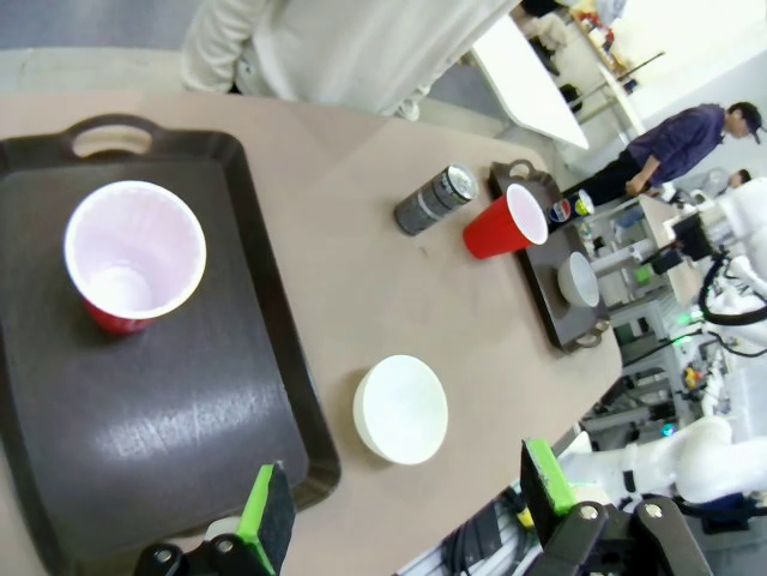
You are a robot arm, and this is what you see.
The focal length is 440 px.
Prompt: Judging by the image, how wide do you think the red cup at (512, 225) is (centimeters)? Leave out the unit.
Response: 8.0

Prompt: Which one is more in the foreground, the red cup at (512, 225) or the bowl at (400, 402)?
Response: bowl

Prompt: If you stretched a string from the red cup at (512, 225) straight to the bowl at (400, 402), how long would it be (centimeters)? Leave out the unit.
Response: 30.7

